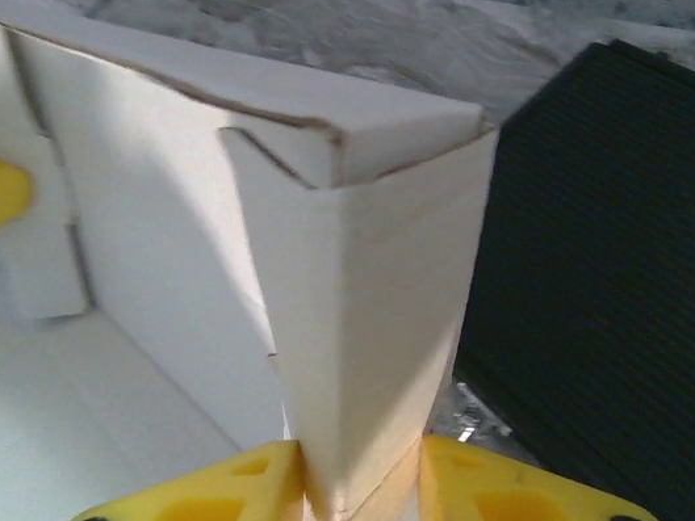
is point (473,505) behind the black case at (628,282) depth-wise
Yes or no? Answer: No.
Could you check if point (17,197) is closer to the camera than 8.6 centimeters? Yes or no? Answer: No.
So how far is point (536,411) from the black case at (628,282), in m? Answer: Roughly 0.073 meters.
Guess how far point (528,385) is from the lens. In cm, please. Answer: Roughly 22.4 centimeters.
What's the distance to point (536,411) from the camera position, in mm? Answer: Roughly 219 millimeters.
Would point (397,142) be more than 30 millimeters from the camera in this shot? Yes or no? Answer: Yes.
